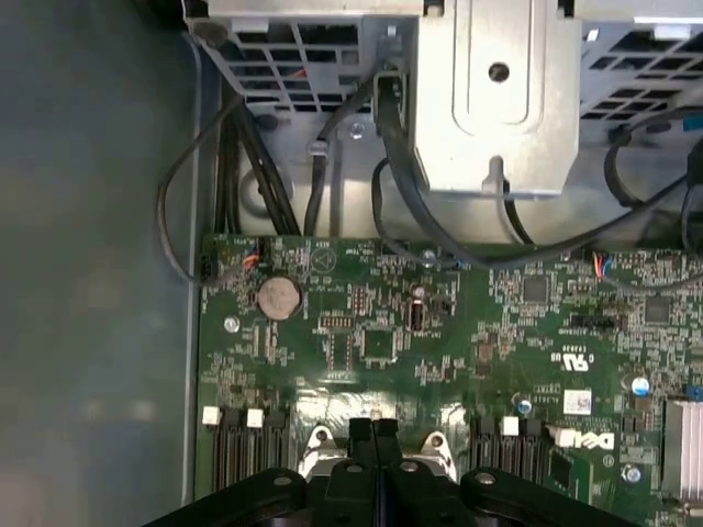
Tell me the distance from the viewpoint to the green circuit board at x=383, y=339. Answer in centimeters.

roughly 21.1 centimeters

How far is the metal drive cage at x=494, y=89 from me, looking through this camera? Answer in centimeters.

roughly 12.8 centimeters

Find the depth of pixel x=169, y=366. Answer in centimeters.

roughly 19.1 centimeters

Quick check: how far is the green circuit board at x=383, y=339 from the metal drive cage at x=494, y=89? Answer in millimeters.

roughly 123 millimeters

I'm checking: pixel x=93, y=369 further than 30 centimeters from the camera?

no

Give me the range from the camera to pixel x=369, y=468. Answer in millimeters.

roughly 113 millimeters

